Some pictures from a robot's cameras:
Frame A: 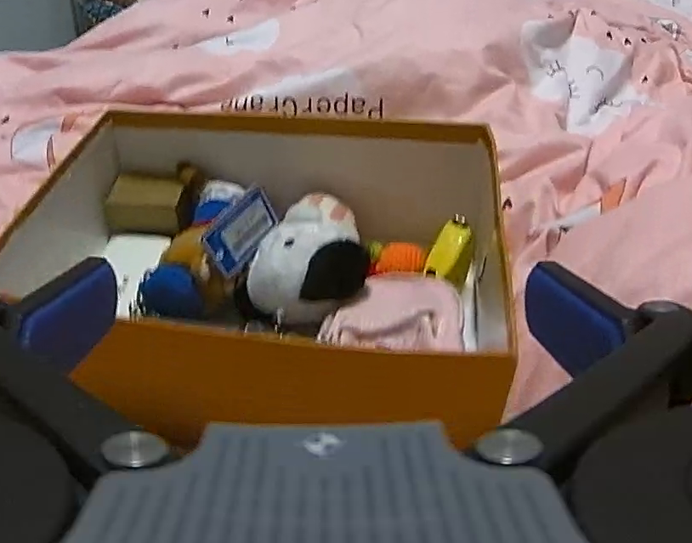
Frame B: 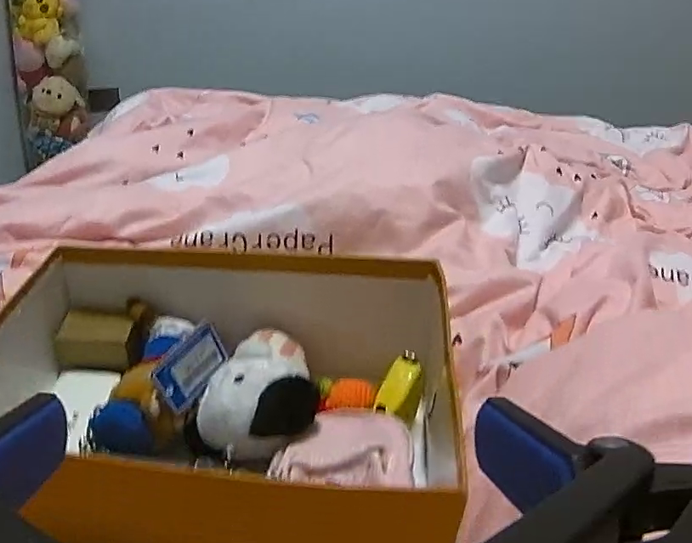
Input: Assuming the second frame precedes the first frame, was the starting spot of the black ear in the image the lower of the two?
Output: yes
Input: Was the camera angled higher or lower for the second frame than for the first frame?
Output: higher
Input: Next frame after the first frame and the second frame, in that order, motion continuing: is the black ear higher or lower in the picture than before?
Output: lower
